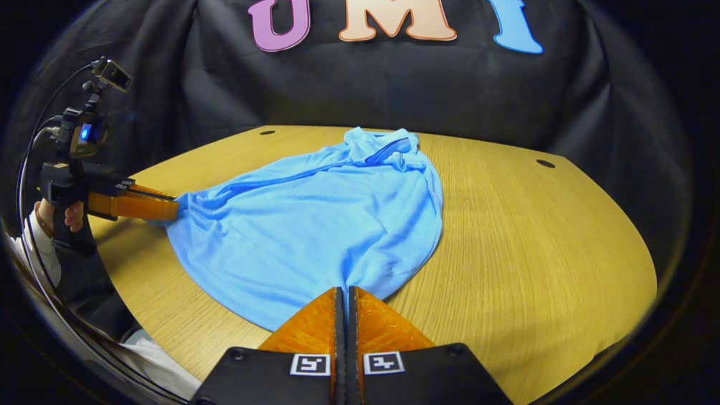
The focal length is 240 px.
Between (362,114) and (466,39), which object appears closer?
(466,39)

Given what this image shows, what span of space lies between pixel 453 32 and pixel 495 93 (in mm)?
243

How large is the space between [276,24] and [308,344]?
0.936 meters

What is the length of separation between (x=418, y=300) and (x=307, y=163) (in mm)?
312

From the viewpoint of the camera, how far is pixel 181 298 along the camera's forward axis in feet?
0.437

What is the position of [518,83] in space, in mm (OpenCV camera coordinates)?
(478, -387, 468)

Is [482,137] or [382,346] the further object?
[482,137]

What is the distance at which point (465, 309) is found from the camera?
137 mm

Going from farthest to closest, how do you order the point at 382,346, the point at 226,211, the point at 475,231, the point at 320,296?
1. the point at 226,211
2. the point at 475,231
3. the point at 320,296
4. the point at 382,346

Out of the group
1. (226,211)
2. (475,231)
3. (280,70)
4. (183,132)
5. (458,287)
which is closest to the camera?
(458,287)

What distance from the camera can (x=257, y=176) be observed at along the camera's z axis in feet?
1.088

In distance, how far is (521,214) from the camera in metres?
0.243

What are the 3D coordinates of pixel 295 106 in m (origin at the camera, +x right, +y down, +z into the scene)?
(-0.226, -0.388, 0.735)

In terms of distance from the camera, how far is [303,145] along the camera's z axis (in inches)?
20.54

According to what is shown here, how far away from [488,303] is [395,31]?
751 millimetres

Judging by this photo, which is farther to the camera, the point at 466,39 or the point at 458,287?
the point at 466,39

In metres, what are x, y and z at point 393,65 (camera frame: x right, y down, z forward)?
(0.107, -0.462, 0.569)

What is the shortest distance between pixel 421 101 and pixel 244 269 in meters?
0.669

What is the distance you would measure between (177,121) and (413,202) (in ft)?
3.546

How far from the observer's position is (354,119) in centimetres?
71.9

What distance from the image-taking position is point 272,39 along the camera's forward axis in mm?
570

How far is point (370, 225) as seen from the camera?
0.748 ft

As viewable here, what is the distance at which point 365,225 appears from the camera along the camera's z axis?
0.229 meters
